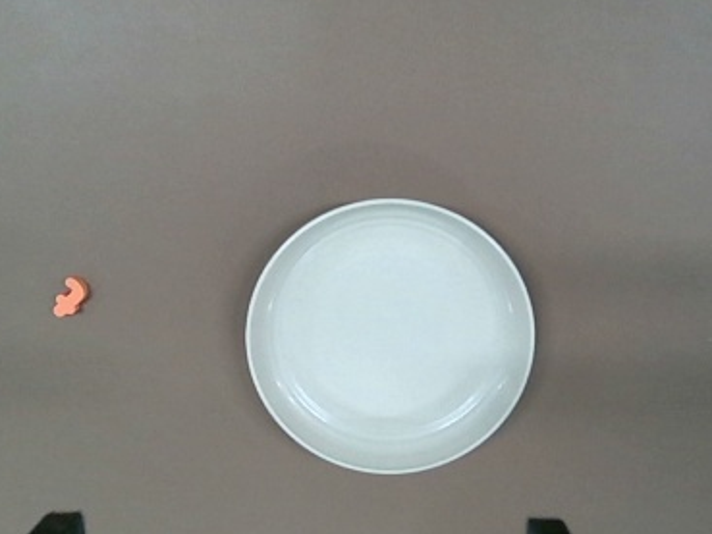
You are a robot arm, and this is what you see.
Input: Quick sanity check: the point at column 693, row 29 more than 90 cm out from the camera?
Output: no
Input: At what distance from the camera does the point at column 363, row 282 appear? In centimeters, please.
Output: 52.6 cm
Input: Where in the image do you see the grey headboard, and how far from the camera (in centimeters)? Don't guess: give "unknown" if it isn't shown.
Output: unknown
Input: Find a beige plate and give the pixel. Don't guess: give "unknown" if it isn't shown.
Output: column 390, row 336
